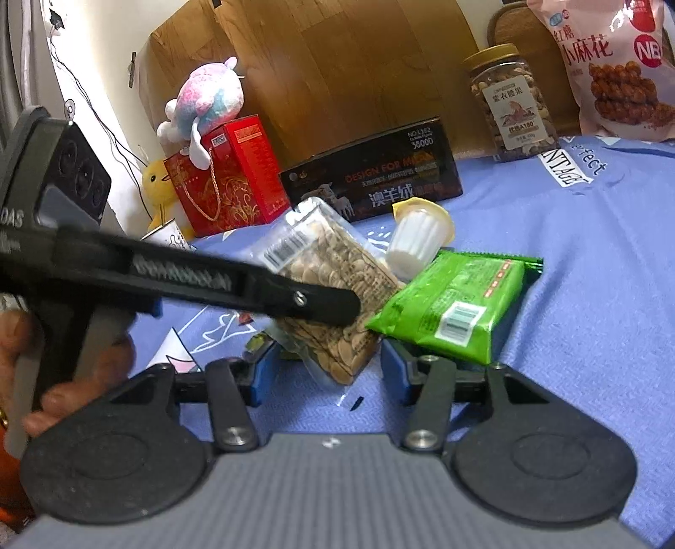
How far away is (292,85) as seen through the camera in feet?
1.647

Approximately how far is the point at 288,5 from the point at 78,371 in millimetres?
595

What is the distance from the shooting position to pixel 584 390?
8.7 centimetres

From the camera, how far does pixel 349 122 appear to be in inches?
20.12

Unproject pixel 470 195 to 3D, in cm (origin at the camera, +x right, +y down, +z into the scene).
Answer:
(14.4, -7.6, 29.0)

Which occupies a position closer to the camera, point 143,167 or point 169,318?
point 169,318

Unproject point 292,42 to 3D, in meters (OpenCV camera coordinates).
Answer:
(-0.063, -0.405, 0.449)

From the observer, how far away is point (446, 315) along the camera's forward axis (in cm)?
13.4

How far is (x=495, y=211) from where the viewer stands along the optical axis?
23.1cm

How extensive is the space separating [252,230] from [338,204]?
0.206 metres

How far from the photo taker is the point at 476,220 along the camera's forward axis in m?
0.233

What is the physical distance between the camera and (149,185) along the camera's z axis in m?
0.600

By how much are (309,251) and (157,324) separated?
0.905 feet

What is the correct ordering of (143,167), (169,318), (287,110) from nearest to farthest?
(169,318) → (287,110) → (143,167)

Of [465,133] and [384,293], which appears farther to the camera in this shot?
[465,133]

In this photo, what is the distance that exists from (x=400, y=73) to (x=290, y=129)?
9.26 inches

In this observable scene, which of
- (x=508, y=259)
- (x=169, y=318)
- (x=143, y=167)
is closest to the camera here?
(x=508, y=259)

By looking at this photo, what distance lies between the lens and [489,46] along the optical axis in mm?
345

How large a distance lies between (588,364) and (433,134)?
258 mm

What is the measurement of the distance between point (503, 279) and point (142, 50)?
87.9 centimetres

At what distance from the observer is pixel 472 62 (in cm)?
31.6

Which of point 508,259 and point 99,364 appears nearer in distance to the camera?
point 99,364

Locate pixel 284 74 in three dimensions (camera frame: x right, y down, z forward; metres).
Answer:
(-0.080, -0.359, 0.495)
